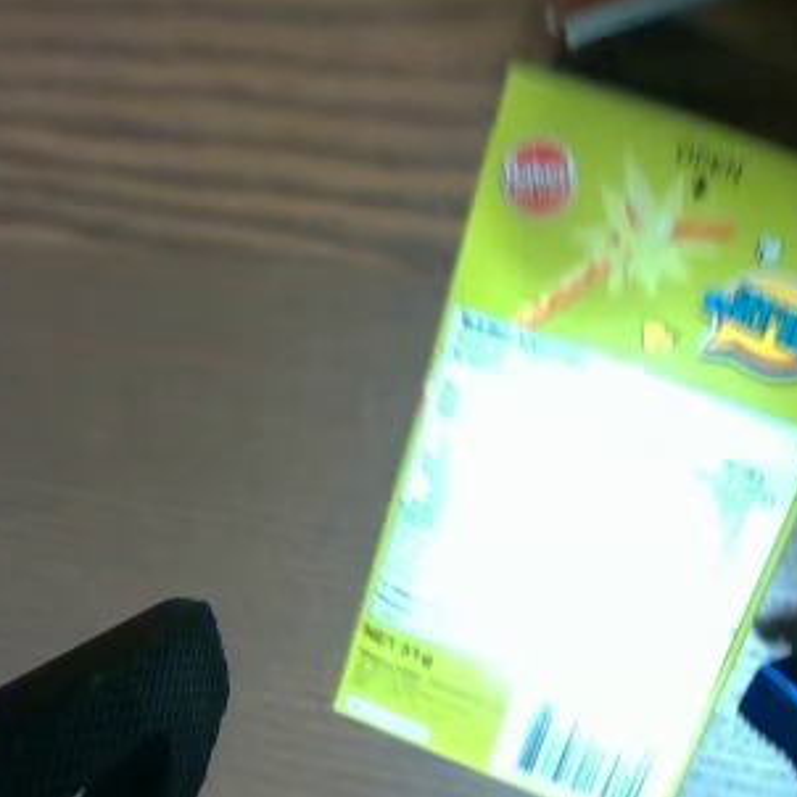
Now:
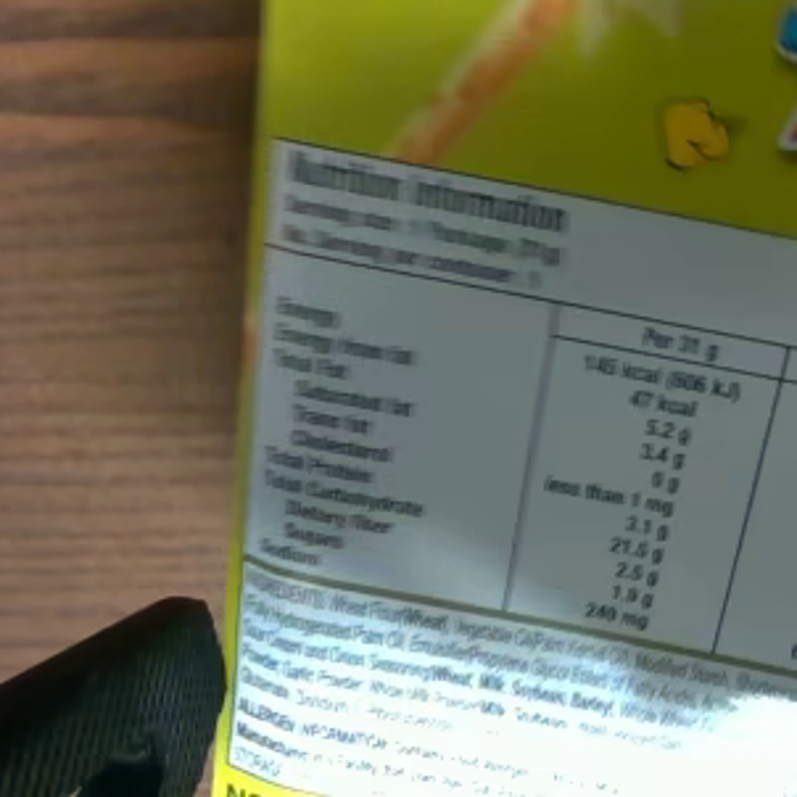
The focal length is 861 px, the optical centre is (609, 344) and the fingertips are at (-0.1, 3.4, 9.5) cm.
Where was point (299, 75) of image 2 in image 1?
[472, 278]
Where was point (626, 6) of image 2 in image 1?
[633, 276]
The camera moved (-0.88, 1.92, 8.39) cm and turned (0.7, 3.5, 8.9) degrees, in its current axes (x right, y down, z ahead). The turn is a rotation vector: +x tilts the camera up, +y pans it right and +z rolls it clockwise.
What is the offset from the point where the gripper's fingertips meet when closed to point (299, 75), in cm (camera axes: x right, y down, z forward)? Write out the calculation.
In image 1: (472, 278)
Lens distortion: small
Without the rotation = (472, 278) rotated by (-0.7, -3.5, -8.9) degrees = (410, 314)
Parallax in y = 314 - 75 = 239 px
Pixels from centre = 314 - 344 = -30 px
Depth = (focal length × move down - pixels from centre × move ahead) / parallax = (861 × 1.92 - (-30) × 8.39) / 239 = (1653.12 - (-251.7)) / 239 = 1904.82 / 239 = 8.0 cm
Right of the camera = (x - centre x) × depth / focal length = (299 - 609) × 8.0 / 861 = -2.9 cm
Down from the camera = (y - centre y) × depth / focal length = (75 - 344) × 8.0 / 861 = -2.5 cm
From the fingertips = (right, down, depth) - fingertips = (-2.9, -2.5, 8.0) - (-0.1, 3.4, 9.5) = (-2.8, -5.9, -1.5) cm
Is that point where the fingertips would close? no
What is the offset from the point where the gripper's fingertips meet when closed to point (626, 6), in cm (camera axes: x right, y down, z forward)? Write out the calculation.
In image 1: (633, 276)
Lens distortion: small
Without the rotation = (633, 276) rotated by (-0.7, -3.5, -8.9) degrees = (571, 288)
Parallax in y = 288 - 6 = 282 px
Pixels from centre = 288 - 344 = -56 px
Depth = (focal length × move down - pixels from centre × move ahead) / parallax = (861 × 1.92 - (-56) × 8.39) / 282 = (1653.12 - (-469.84)) / 282 = 2122.96 / 282 = 7.5 cm
Right of the camera = (x - centre x) × depth / focal length = (626 - 609) × 7.5 / 861 = 0.1 cm
Down from the camera = (y - centre y) × depth / focal length = (6 - 344) × 7.5 / 861 = -2.9 cm
From the fingertips = (right, down, depth) - fingertips = (0.1, -2.9, 7.5) - (-0.1, 3.4, 9.5) = (0.2, -6.3, -2.0) cm
Is that point where the fingertips would close? no
